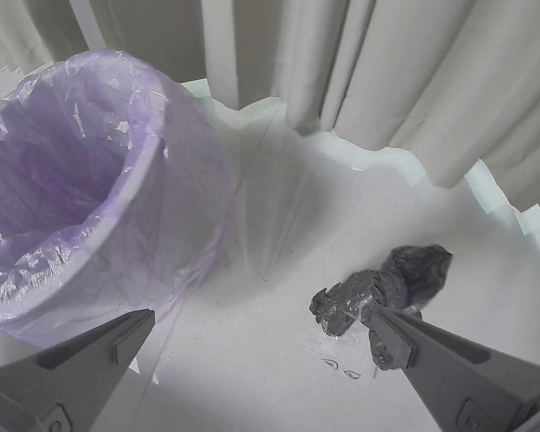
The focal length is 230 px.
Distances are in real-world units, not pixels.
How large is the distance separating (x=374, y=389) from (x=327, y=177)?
13.62 inches

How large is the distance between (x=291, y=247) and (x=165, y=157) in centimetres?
26.4

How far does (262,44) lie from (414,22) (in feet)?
0.775

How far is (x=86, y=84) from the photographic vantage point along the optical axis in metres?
0.165

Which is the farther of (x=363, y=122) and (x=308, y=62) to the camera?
(x=363, y=122)

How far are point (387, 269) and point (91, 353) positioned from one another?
221 millimetres

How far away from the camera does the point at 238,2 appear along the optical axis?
0.813ft

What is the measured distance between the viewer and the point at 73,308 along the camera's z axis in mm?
94

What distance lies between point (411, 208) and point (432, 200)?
62 millimetres

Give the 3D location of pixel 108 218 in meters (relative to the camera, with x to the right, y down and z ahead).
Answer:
(-0.079, 0.002, 0.101)

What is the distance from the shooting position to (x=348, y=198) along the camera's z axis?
0.399 metres

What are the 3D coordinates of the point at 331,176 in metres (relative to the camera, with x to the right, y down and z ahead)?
(0.112, -0.070, 0.416)

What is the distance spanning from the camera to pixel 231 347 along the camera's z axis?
293 mm

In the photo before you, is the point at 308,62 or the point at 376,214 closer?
the point at 308,62

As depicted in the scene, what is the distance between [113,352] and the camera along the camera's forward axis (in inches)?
2.47

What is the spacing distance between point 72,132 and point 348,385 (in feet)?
1.501

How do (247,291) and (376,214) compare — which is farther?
(376,214)

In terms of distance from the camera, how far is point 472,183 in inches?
17.18

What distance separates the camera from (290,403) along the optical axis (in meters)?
0.266

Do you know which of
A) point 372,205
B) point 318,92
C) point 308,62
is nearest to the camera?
point 308,62

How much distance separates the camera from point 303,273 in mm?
344

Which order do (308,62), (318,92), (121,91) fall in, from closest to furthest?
(121,91), (308,62), (318,92)

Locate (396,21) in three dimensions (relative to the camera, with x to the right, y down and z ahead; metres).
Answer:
(0.155, -0.228, 0.207)
